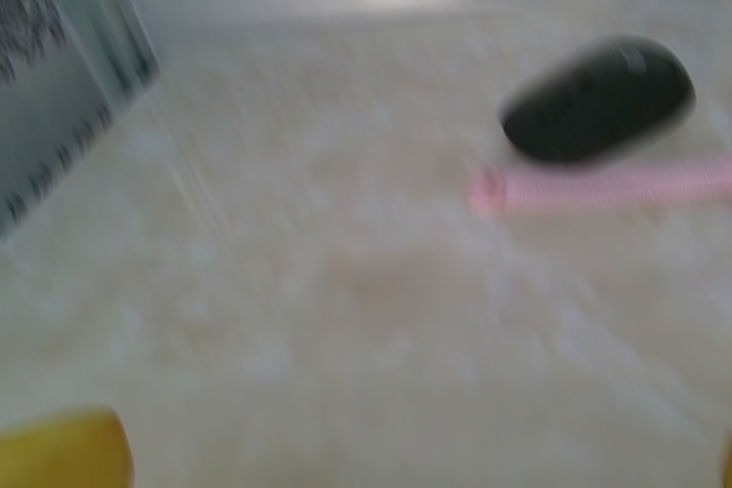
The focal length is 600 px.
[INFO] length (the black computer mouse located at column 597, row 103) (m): 0.088
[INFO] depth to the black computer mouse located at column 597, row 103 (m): 0.275
